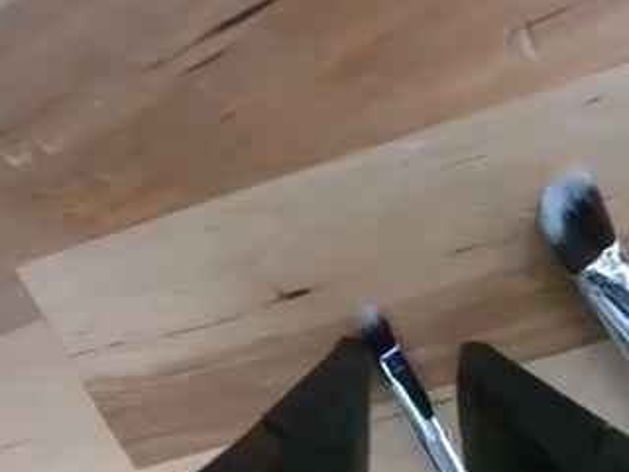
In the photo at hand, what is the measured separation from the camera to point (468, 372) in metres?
0.088

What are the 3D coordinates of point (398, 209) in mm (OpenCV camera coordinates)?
(13, -4, 98)

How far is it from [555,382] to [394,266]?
0.033m

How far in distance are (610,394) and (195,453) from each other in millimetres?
70

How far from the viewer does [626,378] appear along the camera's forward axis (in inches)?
4.01

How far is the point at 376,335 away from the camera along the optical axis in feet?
0.333

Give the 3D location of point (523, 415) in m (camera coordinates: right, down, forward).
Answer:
(0.024, 0.021, 0.072)

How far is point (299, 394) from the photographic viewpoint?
0.081 metres

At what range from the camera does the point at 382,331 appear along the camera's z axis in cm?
10.1

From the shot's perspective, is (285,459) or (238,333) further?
(238,333)

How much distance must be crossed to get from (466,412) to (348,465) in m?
0.023

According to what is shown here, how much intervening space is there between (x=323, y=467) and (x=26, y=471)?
73 mm

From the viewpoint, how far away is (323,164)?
9.6cm

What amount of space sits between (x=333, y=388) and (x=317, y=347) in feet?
0.070

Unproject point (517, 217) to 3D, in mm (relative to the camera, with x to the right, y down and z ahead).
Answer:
(31, -3, 96)

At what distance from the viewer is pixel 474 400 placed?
8.4 centimetres

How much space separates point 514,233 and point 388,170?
22 millimetres

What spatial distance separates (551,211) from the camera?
9.5 cm

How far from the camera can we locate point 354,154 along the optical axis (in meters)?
0.096

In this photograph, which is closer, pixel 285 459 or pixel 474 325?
pixel 285 459
